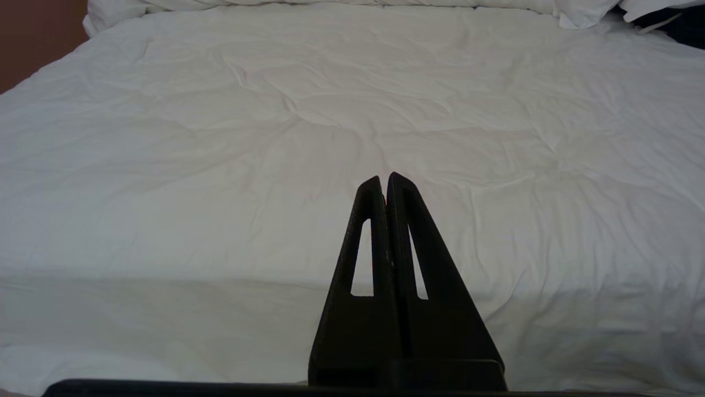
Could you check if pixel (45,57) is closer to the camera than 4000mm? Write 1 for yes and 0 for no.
1
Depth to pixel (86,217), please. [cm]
49.3cm
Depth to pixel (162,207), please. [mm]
500mm
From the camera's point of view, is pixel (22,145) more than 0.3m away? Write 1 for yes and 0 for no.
1
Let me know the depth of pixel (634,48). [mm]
880mm
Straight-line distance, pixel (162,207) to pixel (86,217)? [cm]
10.6cm
